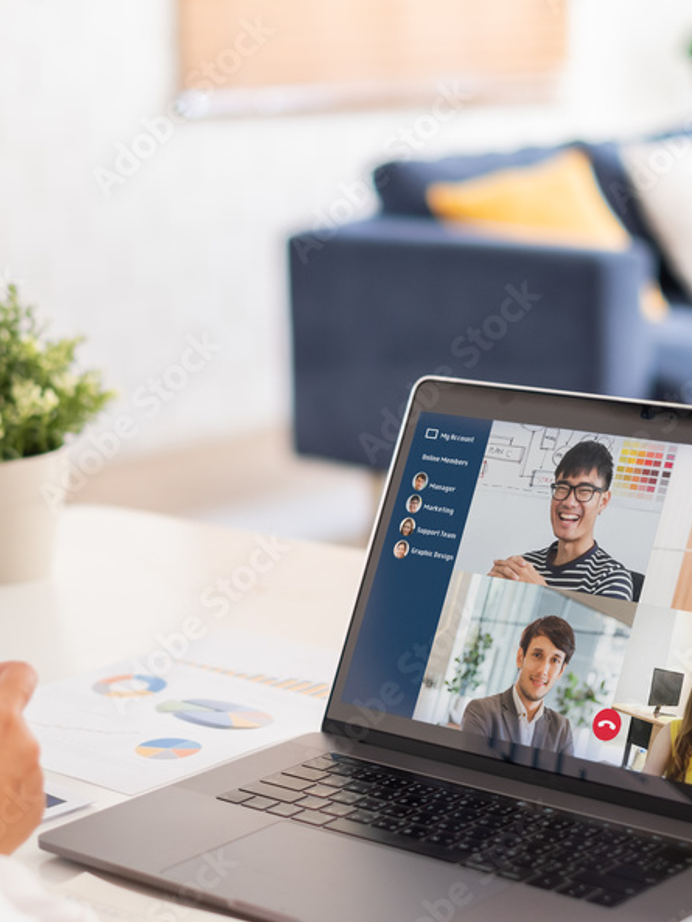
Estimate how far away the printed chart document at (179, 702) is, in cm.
103.2
